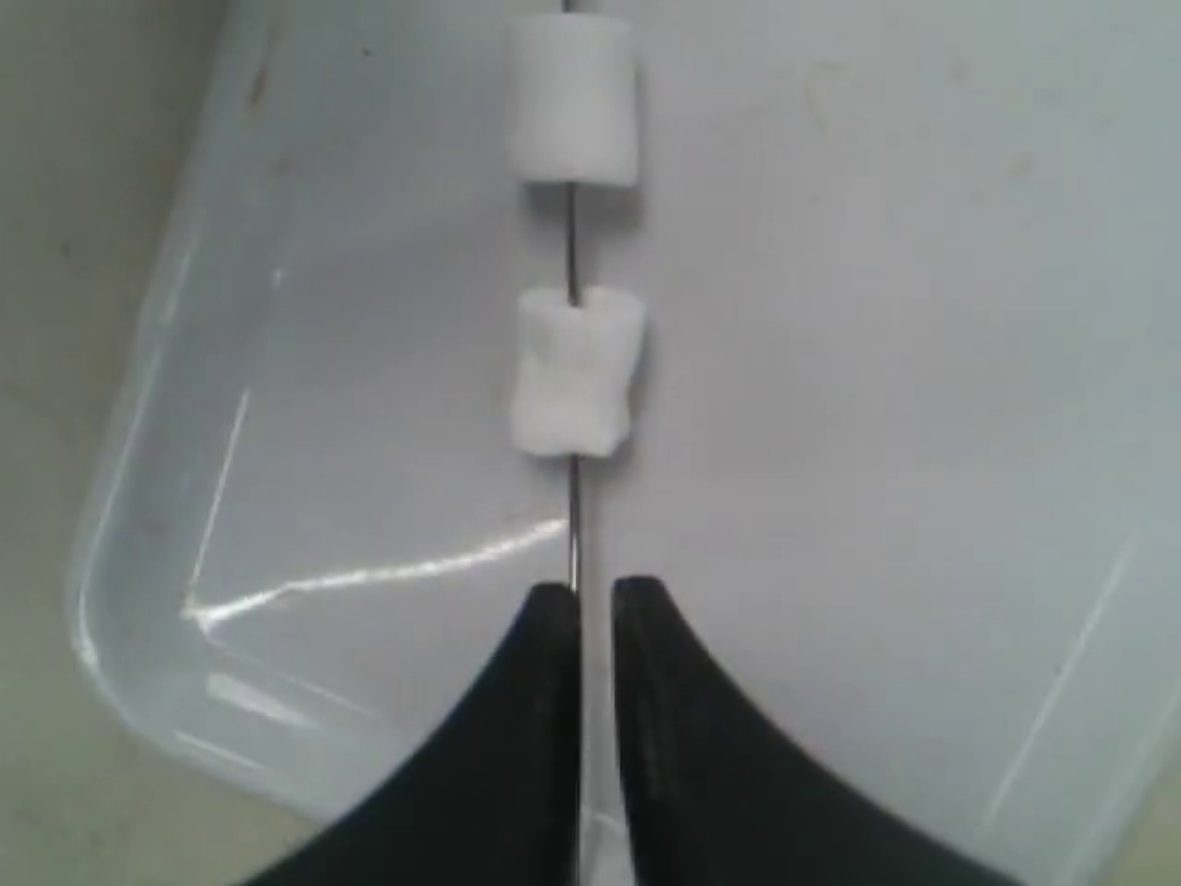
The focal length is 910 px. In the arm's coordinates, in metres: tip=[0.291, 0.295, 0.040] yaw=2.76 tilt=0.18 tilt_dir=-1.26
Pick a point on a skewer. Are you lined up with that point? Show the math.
Skewer: pixel (574, 526)
Spot straight below the gripper: (622, 528)
Error right in the image ≈ -0.009 m
Error up in the image ≈ 0.000 m
Image right, in the arm's axes = (cos(yaw), sin(yaw)) = (cos(2.76), sin(2.76)) = (-0.928, 0.372)
Image up, in the arm's axes = (-sin(yaw), cos(yaw)) = (-0.372, -0.928)
Move = error right · image right + error up · image up = -0.009 · (-0.928, 0.372) + 0.000 · (-0.372, -0.928) = (0.008, -0.003) m
Target = tip + move = (0.291, 0.295) + (0.008, -0.003) = (0.299, 0.292) m
Distance to move = √(0.008² + (-0.003)²) = 0.009 m
Lined up (within 0.02 m)? 0.009 < 0.02, so yes
